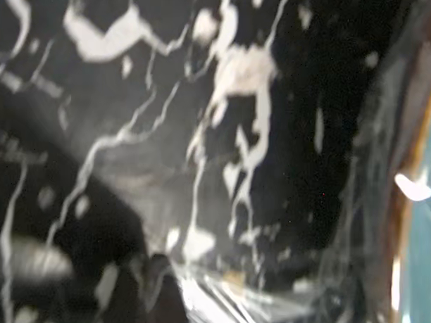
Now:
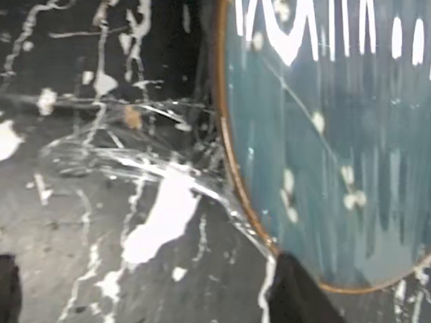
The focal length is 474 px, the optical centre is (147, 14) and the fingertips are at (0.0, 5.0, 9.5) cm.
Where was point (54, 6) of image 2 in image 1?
[126, 137]
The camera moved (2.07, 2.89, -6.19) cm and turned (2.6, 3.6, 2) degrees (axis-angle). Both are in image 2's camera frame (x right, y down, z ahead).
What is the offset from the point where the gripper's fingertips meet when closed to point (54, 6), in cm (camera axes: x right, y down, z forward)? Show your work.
Same point in image 1: (126, 137)
Lens distortion: small
Corrected for the turn = (126, 137) rotated by (-2.6, -3.6, -2) degrees = (100, 162)
Shift in y = 162 - 6 = 156 px
Pixels from centre = 162 - 14 = 148 px
Depth = (focal length * move down - pixels from centre * move ahead) / shift = (474 * 2.89 - 148 * (-6.19)) / 156 = (1369.86 - (-916.12)) / 156 = 2285.98 / 156 = 14.7 cm
Right of the camera = (x - centre x) * depth / focal length = (54 - 147) * 14.7 / 474 = -2.9 cm
Down from the camera = (y - centre y) * depth / focal length = (6 - 14) * 14.7 / 474 = -0.2 cm
Offset = (right, down, depth) - fingertips = (-2.9, -0.2, 14.7) - (0.0, 5.0, 9.5) = (-2.9, -5.2, 5.2) cm
If I closed now, would that point be between the fingertips? no
